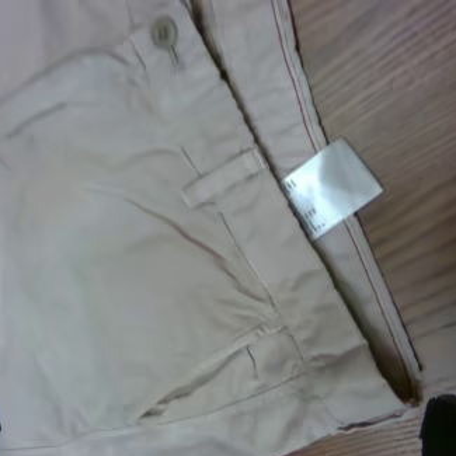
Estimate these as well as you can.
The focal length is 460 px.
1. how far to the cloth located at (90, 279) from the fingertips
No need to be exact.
About 259 mm
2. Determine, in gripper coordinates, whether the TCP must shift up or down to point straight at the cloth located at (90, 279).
Down
